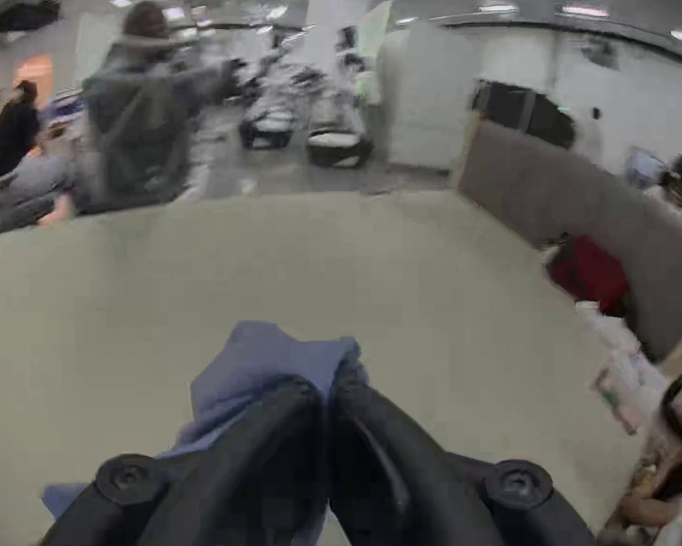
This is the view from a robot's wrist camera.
what's the real distance point (543, 229) to point (449, 344)

approx 67.4 centimetres

distance camera point (251, 184)

Roughly 221.8 centimetres.

Depth reading at point (449, 344)?

That's 46.5 centimetres.

